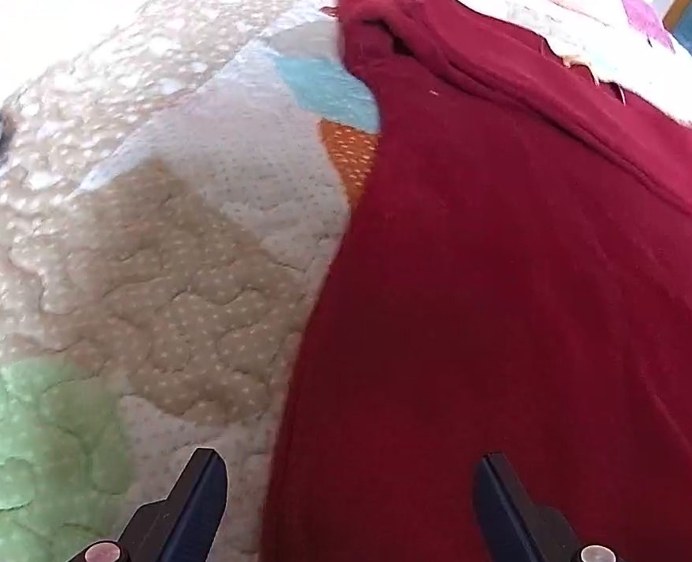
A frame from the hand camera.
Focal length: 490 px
<question>How much distance separates the camera from the point at x=587, y=248?</question>
<answer>22.7 centimeters</answer>
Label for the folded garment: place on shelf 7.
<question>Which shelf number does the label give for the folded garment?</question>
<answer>The label says the folded garment goes on shelf 7.</answer>
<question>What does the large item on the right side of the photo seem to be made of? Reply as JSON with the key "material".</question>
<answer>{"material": "fabric"}</answer>
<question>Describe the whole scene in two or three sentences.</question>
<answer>A dark red garment lies on a patchwork quilt with beige, white, green, blue and orange patches. Two dark gripper fingers reach in from the bottom edge of the photo. The top of the view is bright, with some white and pink fabric in the upper right.</answer>
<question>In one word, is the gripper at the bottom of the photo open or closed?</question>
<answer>Open</answer>
